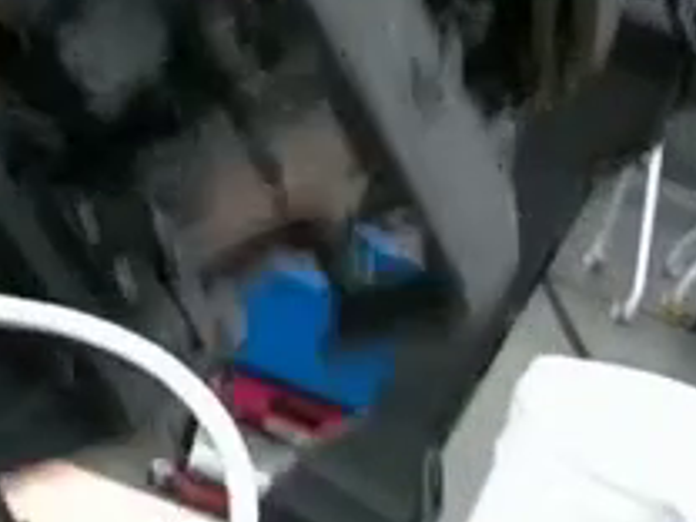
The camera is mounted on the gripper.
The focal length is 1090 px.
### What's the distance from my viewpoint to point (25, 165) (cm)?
About 17.8 cm from the camera.

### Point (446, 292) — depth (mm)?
Its depth is about 142 mm.

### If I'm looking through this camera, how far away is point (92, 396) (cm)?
Approximately 16.6 cm.

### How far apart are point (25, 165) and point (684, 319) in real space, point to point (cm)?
About 486.1 cm.

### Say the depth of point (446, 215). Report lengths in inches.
Its depth is about 5.5 in.

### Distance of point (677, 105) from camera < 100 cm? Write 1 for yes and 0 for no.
1

